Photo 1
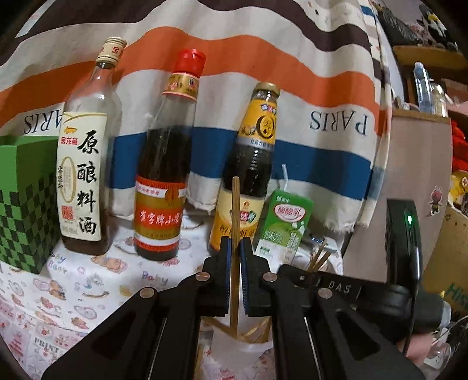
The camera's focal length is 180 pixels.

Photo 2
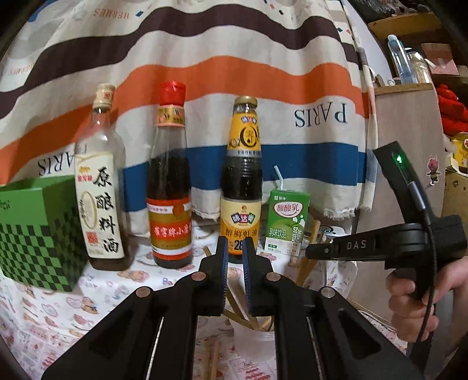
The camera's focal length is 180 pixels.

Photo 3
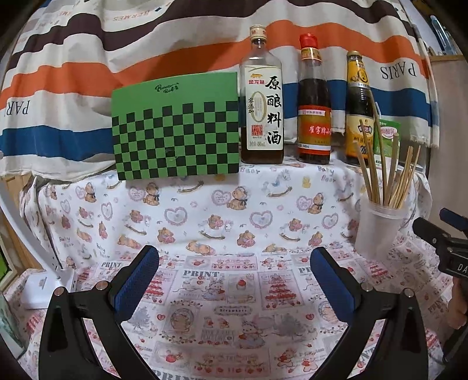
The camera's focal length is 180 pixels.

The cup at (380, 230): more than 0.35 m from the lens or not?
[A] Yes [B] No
[B]

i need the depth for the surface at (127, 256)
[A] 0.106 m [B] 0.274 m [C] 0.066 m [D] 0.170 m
[B]

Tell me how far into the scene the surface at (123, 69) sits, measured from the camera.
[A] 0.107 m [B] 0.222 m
[B]

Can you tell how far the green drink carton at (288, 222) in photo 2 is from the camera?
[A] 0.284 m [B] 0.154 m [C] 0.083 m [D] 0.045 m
[A]

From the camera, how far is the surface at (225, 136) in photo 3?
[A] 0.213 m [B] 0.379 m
[A]

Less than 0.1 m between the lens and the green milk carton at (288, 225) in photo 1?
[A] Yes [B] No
[B]

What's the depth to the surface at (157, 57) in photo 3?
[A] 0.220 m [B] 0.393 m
[A]

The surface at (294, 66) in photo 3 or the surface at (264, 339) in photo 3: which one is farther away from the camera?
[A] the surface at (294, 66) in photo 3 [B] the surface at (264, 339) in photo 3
[A]

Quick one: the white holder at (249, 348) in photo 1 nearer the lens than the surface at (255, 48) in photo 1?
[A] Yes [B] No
[A]

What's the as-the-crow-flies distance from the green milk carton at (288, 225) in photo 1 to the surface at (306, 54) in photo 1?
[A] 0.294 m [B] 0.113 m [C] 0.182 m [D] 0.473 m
[A]

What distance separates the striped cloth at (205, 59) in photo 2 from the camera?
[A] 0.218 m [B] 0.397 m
[A]

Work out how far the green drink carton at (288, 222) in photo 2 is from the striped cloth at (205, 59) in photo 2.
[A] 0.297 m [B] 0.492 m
[A]

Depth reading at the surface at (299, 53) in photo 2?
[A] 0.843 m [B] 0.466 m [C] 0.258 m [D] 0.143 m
[C]

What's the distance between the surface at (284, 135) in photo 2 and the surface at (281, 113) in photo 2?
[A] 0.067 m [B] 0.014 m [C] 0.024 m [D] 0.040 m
[D]

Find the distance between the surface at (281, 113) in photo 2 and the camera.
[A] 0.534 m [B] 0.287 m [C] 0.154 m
[B]

